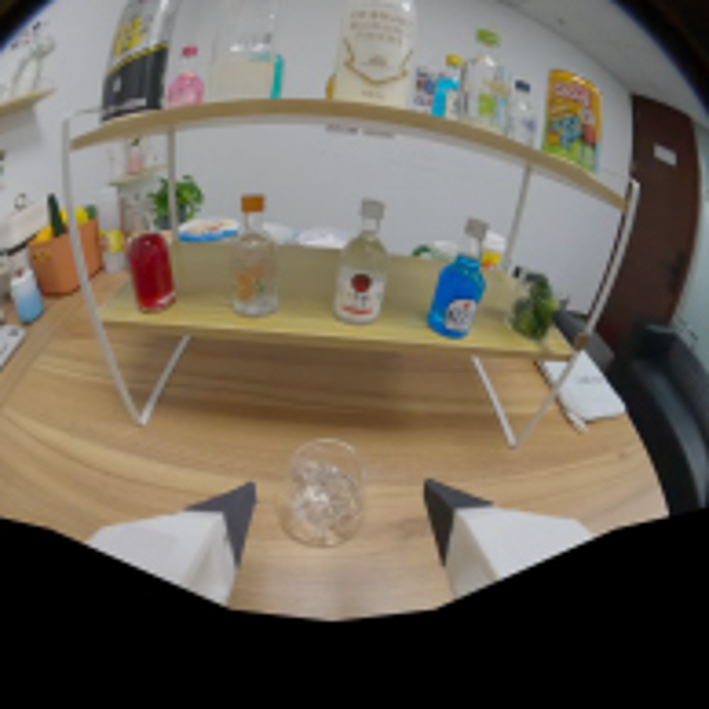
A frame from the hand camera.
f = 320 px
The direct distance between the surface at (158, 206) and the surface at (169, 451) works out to 1.286 metres.
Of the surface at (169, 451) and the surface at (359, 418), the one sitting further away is the surface at (359, 418).
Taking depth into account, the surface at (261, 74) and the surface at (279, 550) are 0.379 metres apart.
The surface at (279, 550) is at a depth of 0.250 metres.
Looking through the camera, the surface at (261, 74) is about 0.137 metres away.
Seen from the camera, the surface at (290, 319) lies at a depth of 0.257 metres.
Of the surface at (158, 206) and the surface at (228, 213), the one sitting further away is the surface at (228, 213).
